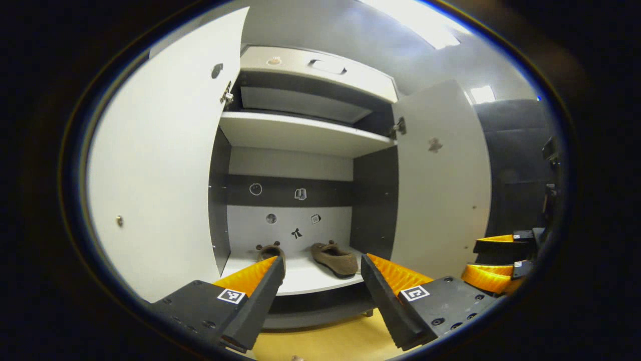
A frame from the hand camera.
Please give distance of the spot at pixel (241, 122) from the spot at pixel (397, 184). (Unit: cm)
about 48 cm
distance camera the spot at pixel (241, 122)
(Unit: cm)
about 34 cm
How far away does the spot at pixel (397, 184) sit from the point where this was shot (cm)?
about 45 cm
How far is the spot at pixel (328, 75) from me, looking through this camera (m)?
about 0.39 m
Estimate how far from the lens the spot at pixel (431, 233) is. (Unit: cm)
about 31 cm
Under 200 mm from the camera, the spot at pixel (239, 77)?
nope
